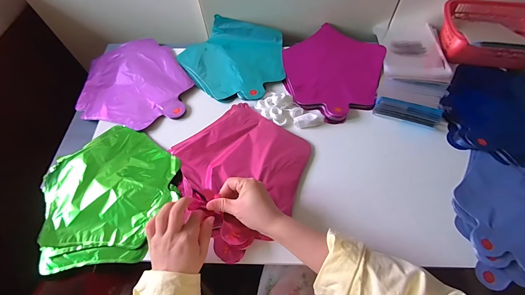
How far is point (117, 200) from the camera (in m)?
0.449
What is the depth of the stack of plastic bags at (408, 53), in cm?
60.4
